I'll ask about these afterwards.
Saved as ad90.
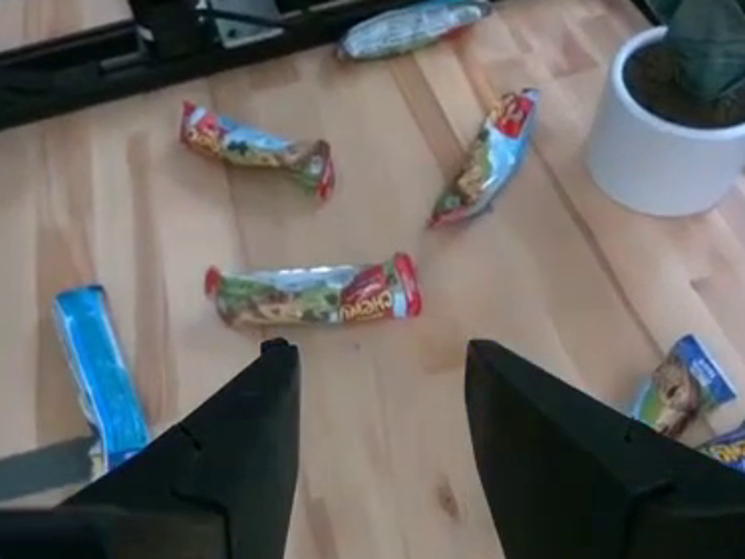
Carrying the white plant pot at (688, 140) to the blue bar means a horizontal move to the left in the frame.
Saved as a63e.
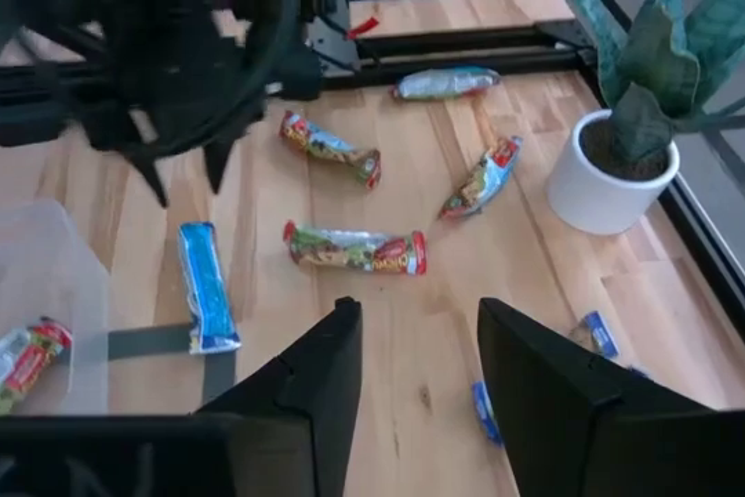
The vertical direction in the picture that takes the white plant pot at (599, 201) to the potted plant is up.
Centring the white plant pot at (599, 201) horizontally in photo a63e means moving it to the left.
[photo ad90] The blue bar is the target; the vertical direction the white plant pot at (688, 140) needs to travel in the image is down.
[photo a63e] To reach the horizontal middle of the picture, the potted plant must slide left.
